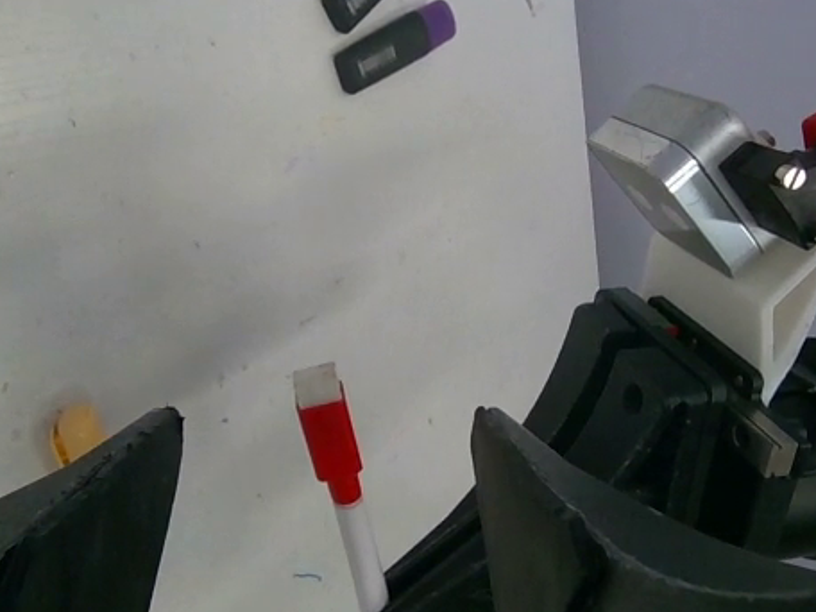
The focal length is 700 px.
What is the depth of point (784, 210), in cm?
14.8
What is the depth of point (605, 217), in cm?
70.7
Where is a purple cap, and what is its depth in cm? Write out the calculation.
Pixel: (437, 15)
Edge pixels: (431, 2), (445, 42)
Span in pixels = sqrt((445 - 431)^2 + (42 - 2)^2) = 42 px
Physical span ≈ 2.5 cm
Depth = focal length * physical span / span in pixels = 700 * 2.5 / 42 = 41.7 cm
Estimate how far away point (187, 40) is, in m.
0.31
